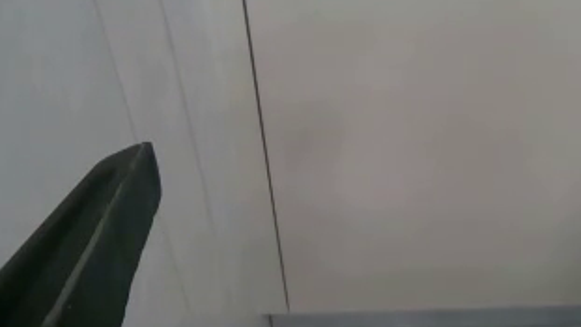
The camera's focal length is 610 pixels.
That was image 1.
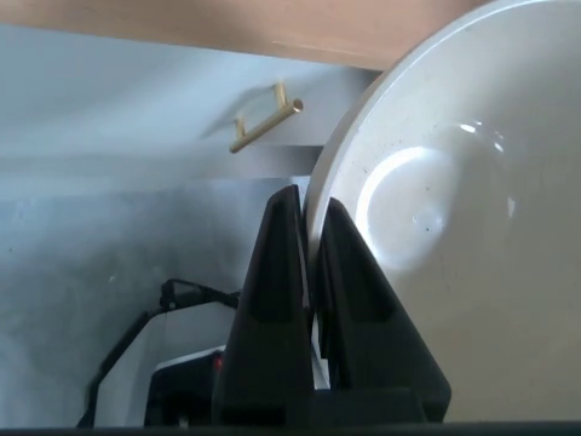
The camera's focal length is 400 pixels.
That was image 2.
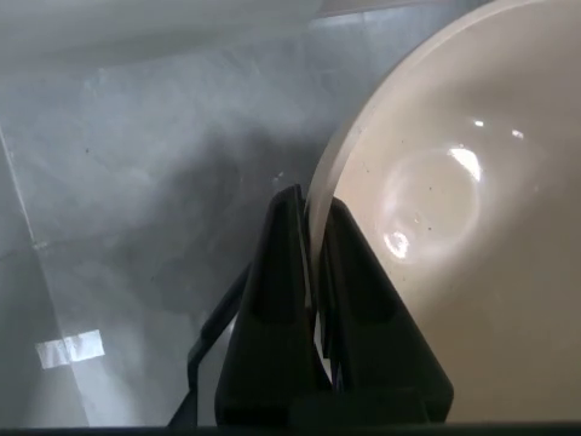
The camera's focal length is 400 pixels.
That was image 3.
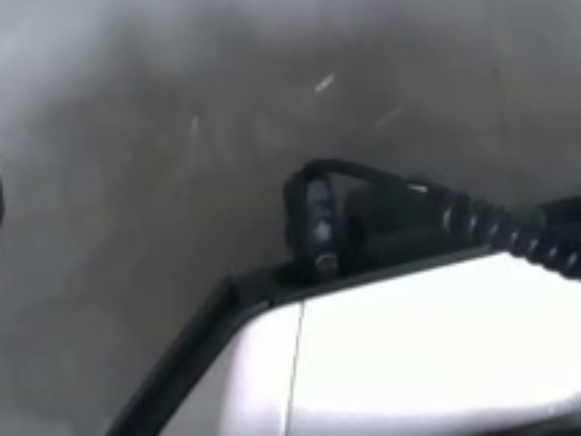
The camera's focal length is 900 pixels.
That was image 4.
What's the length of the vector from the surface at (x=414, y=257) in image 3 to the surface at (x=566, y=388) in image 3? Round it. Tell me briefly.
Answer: Close to 3 in.
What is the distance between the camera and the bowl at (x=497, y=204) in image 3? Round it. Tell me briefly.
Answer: The bowl at (x=497, y=204) in image 3 sits about 7 in away.
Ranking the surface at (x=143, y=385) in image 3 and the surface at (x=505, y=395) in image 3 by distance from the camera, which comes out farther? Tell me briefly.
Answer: The farther one is the surface at (x=143, y=385) in image 3.
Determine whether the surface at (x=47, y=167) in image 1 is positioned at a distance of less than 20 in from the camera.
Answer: yes
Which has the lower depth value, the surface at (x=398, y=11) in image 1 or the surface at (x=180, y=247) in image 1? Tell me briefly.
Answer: The surface at (x=180, y=247) in image 1 is closer to the camera.
